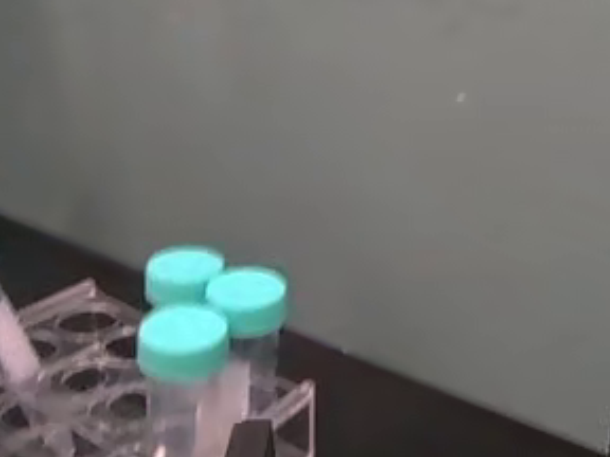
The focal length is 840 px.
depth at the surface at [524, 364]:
899 millimeters.
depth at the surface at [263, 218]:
1055 millimeters.
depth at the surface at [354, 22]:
866 millimeters.
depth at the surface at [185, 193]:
1127 millimeters.
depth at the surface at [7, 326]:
402 millimeters.
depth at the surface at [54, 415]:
425 millimeters.
